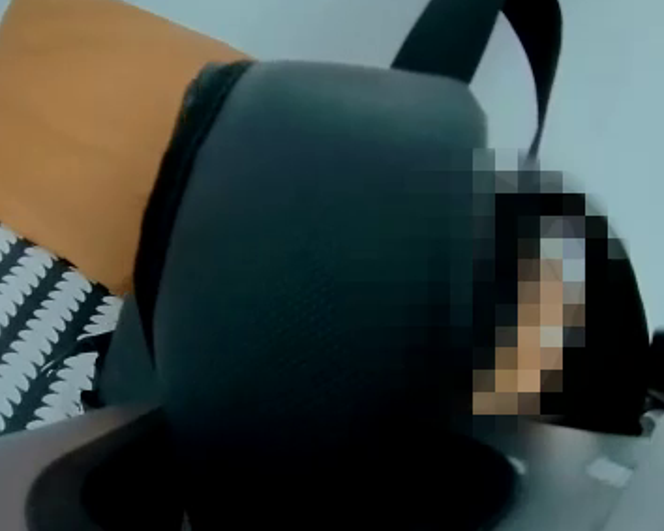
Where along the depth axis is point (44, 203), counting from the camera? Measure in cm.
roughly 23.6 cm

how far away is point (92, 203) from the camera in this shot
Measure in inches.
roughly 9.8 in

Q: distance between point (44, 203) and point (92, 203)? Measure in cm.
roughly 8.0 cm

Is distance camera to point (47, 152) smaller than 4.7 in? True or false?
false

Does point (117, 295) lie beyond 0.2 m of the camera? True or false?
true

